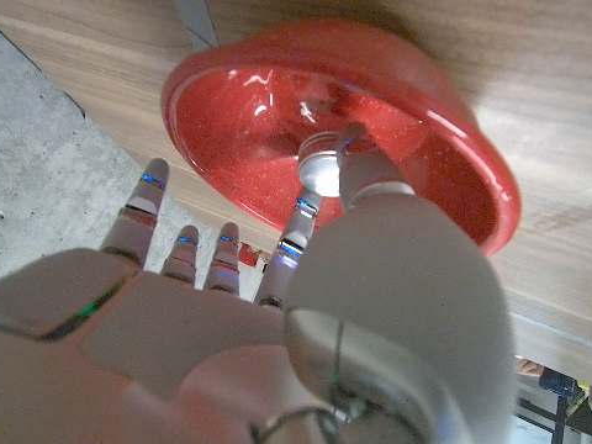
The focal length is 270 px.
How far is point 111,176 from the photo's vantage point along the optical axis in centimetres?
37.8

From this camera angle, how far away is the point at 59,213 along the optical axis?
321mm

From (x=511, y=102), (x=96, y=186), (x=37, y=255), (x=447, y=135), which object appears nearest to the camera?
(x=447, y=135)

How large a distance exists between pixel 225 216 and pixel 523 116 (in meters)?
0.439

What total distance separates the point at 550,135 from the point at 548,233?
3.59 inches

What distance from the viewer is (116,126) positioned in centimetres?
30.5

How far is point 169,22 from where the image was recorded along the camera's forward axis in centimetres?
14.6

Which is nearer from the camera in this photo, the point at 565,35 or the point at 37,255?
the point at 565,35

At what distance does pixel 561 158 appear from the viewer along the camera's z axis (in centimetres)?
13.6

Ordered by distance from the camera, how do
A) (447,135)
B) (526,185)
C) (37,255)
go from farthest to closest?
(37,255) > (526,185) > (447,135)

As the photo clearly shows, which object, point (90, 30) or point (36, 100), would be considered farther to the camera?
point (36, 100)

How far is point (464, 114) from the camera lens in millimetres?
76

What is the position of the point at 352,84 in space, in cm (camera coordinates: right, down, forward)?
(1.4, -3.2, 7.1)

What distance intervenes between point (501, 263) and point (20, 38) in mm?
447

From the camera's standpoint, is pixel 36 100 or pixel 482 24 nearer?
pixel 482 24

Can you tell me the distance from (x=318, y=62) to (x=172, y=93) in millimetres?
62

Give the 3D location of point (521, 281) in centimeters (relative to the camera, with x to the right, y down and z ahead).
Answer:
(20.6, 5.1, 26.9)

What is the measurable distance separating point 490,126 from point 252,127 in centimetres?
12.5

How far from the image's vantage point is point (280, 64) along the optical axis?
72 millimetres

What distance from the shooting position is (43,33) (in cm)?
19.7

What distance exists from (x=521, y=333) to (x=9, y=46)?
68.5 cm

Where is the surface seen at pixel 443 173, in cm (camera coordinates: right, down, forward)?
(7.5, -2.3, 14.9)

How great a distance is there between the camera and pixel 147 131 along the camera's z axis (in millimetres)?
285
